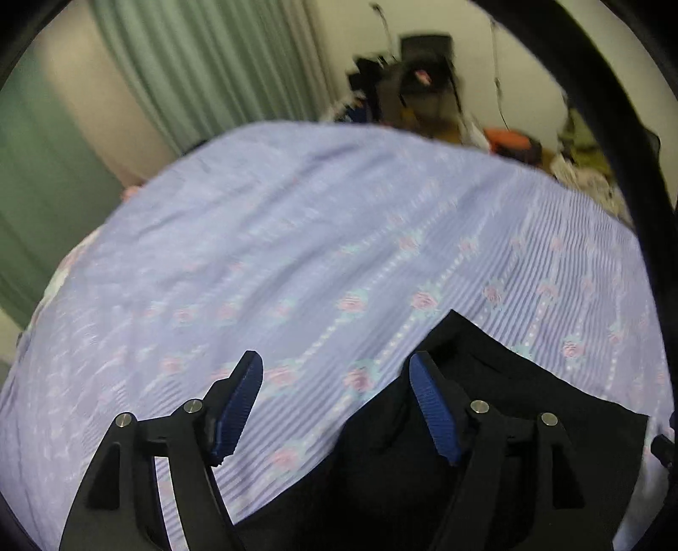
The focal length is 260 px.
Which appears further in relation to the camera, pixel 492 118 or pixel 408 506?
pixel 492 118

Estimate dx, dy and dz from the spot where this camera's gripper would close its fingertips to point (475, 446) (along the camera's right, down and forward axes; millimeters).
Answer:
(39, 9, -76)

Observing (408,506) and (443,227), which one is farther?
(443,227)

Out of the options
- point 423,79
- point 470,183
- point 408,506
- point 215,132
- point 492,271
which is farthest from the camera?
point 215,132

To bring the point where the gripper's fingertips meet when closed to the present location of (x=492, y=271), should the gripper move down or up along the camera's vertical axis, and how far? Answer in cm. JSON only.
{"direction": "up", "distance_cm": 5.4}

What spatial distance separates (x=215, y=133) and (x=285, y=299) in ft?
5.869

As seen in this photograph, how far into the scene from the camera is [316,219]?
0.400 metres

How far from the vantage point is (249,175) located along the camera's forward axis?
0.595m

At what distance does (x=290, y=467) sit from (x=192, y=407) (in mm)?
179

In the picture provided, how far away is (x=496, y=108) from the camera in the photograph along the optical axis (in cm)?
117.0

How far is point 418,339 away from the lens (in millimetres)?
246

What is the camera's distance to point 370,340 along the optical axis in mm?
258

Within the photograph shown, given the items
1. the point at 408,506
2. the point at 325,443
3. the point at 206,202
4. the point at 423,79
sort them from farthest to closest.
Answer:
the point at 423,79 > the point at 206,202 > the point at 325,443 > the point at 408,506

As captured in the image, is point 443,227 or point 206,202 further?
point 206,202

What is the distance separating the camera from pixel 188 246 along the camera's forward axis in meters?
0.458

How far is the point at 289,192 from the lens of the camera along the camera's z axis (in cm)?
47.7

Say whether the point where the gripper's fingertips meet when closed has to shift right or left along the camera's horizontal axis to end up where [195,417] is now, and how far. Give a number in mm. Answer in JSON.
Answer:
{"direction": "left", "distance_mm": 44}

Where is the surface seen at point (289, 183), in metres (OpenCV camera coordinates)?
(-0.095, -0.213, 0.501)

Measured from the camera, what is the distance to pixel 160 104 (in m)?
1.086

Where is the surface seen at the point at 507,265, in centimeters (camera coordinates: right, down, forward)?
(21.0, -2.6, 26.9)

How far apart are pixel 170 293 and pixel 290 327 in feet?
0.829

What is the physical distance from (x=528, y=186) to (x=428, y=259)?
0.284 metres

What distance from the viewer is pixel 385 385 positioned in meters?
0.227

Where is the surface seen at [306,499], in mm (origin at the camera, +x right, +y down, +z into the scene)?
(-22, 163, 151)

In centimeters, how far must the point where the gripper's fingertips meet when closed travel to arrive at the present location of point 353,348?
13.1

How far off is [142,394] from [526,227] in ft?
1.965

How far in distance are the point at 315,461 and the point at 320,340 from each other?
124mm
